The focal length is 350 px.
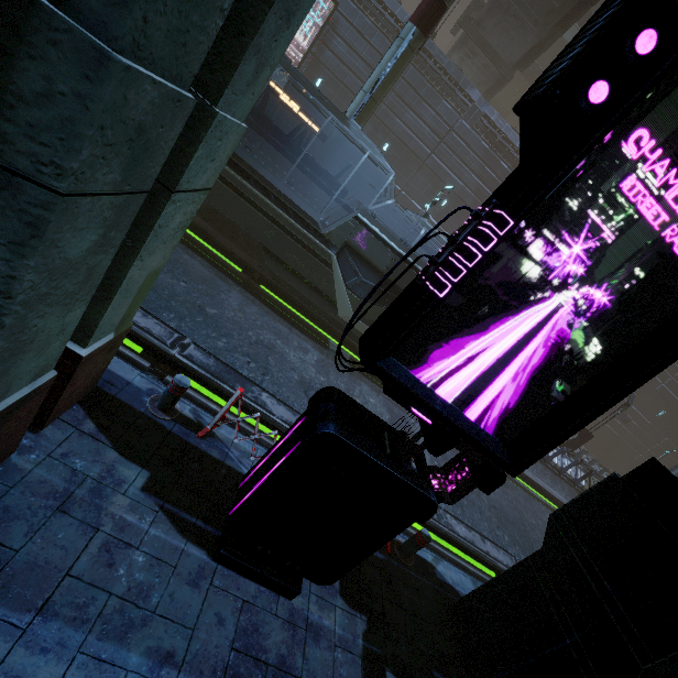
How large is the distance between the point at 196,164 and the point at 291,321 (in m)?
10.3

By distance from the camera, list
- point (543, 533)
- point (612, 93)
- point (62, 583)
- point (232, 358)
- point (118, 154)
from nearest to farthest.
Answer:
point (118, 154) < point (612, 93) < point (62, 583) < point (232, 358) < point (543, 533)

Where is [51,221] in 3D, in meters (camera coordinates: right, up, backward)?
(-1.38, 0.56, -1.69)

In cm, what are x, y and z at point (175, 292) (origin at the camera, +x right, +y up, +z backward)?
(-435, 124, -939)

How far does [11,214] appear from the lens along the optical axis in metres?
1.61

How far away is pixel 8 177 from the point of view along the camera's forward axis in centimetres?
152

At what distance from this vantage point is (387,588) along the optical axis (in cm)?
523

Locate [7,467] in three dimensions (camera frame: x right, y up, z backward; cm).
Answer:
(-310, -120, -330)

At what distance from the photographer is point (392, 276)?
11.6 metres

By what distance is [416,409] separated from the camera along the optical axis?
3131 millimetres

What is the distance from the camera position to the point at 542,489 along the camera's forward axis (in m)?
16.3

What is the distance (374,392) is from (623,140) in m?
11.5

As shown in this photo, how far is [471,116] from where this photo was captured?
24.9m

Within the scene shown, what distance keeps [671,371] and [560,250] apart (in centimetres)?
4124

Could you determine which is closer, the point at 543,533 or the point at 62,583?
the point at 62,583

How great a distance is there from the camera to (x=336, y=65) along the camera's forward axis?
23654mm

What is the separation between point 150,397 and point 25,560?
2.24m

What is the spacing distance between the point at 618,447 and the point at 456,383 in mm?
44071

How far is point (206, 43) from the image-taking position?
1.92 metres

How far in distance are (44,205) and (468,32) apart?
33.8 meters

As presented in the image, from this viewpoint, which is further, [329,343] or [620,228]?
[329,343]

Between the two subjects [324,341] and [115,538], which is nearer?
[115,538]

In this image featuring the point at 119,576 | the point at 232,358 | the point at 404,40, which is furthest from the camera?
the point at 404,40
